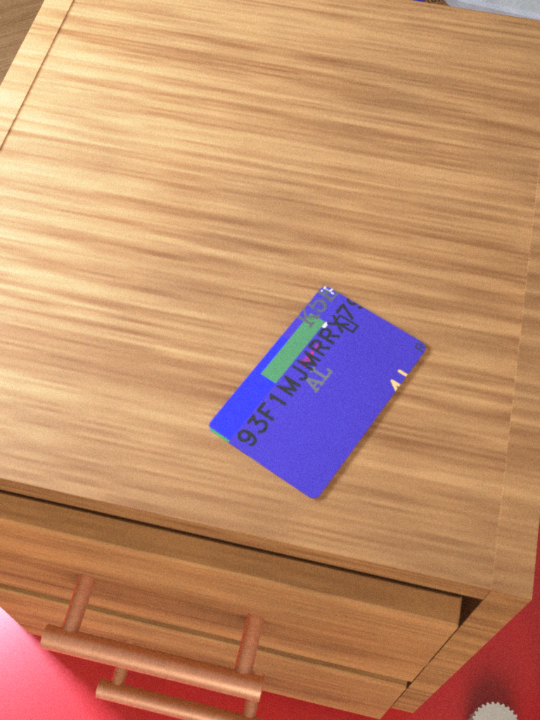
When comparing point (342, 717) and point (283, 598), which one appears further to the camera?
point (342, 717)

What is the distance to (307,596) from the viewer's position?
1.174 feet

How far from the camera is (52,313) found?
0.393 meters

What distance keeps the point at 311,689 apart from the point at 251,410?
25.4cm

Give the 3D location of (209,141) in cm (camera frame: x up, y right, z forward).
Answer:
(10.7, -3.0, 44.1)

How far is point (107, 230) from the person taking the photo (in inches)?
16.31

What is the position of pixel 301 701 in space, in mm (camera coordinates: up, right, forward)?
(-231, 22, 607)

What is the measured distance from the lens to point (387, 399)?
0.372 m

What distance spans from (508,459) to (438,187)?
14.0cm

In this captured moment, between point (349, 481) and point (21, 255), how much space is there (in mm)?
181

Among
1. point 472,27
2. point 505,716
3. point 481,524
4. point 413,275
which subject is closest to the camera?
point 481,524

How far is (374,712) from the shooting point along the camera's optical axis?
56.7cm

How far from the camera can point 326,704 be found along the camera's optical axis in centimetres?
58.2

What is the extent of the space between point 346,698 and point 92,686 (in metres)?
0.180

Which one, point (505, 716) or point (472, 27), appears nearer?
point (472, 27)

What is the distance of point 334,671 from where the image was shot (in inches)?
18.86

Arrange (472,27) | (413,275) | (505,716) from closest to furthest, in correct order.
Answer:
1. (413,275)
2. (472,27)
3. (505,716)

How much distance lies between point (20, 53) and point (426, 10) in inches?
8.57

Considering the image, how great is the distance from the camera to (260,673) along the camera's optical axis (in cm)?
53.5

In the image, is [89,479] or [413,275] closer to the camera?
[89,479]

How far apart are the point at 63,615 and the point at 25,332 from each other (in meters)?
0.209

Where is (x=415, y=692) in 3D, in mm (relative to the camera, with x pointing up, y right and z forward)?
(-199, 88, 538)

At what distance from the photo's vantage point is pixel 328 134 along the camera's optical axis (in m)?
0.443
